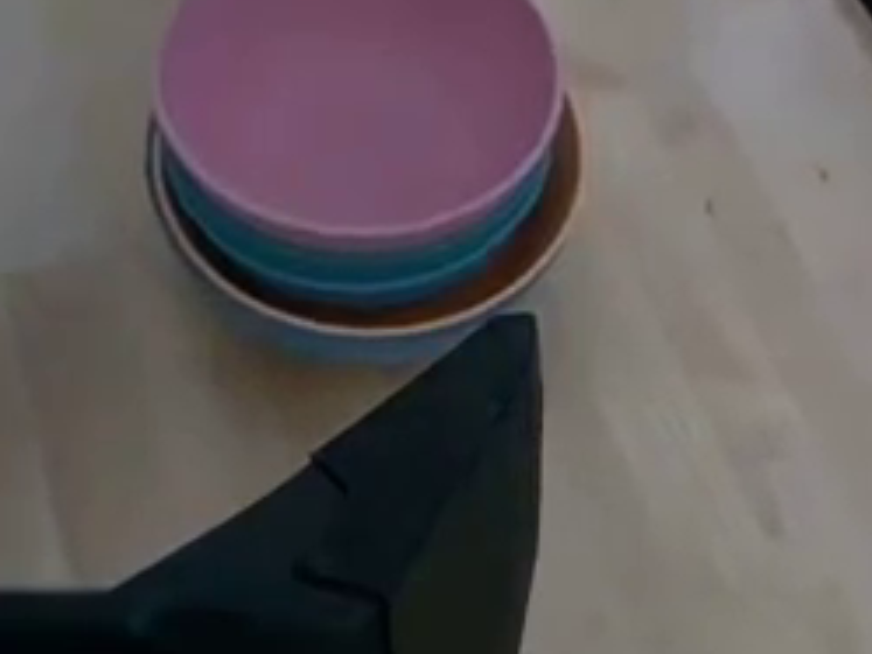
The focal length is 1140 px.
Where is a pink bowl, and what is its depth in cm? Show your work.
Location: (362, 64)
Edge pixels: (159, 87), (562, 87)
Size in pixels = 562 - 159 = 403 px
Actual size ~ 14.9 cm
Depth = focal length * actual size / size in pixels = 1140 * 14.9 / 403 = 42.1 cm
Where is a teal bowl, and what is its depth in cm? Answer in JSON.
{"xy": [337, 333], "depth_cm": 42.0}
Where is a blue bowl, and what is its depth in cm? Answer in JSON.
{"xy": [393, 278], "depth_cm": 40.9}
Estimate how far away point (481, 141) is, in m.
0.451
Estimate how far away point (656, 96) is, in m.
0.598
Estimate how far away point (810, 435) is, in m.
0.511
